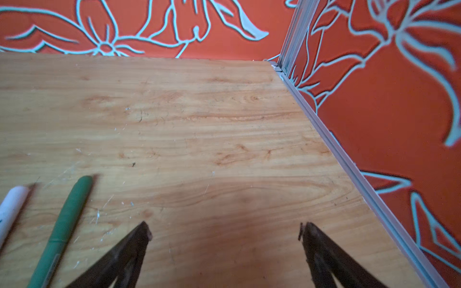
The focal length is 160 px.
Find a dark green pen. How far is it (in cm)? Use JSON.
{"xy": [68, 218], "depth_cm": 14.8}
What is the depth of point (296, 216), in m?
0.183
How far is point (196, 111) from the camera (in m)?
0.276
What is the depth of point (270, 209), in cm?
18.5
